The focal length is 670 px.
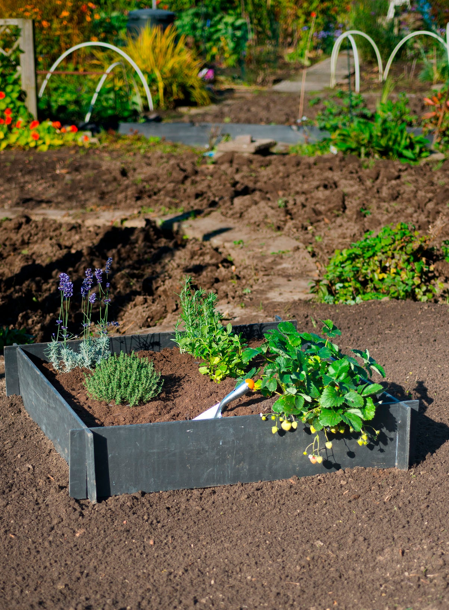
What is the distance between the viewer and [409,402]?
300 cm

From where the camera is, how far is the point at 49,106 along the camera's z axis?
10.1 meters

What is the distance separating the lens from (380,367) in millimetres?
2972

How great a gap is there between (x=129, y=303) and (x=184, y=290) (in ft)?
4.63

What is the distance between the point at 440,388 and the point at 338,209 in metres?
3.32

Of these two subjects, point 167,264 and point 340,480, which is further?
point 167,264

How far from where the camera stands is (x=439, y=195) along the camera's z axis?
6680mm

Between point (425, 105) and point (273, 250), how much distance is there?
574cm

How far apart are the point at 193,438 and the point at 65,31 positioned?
514 inches

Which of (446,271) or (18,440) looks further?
(446,271)

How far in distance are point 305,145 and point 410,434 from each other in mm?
6671

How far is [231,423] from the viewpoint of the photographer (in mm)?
2861

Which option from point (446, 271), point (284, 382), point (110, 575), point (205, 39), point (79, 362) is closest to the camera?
point (110, 575)

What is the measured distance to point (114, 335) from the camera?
4.44 m

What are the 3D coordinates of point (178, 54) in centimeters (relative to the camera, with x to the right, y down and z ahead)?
(-82, -445, 1213)

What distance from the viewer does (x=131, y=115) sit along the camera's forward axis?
1042 cm

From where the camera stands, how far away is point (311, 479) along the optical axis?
2950mm

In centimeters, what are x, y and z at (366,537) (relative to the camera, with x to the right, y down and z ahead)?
(55, 90, 259)

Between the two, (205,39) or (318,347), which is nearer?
(318,347)

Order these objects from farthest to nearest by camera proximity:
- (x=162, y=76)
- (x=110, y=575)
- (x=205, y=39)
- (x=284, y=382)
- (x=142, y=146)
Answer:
1. (x=205, y=39)
2. (x=162, y=76)
3. (x=142, y=146)
4. (x=284, y=382)
5. (x=110, y=575)

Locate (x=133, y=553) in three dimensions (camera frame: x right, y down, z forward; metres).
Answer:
(-0.35, 0.95, 2.53)

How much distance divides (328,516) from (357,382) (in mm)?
571

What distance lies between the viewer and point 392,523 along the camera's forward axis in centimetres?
266
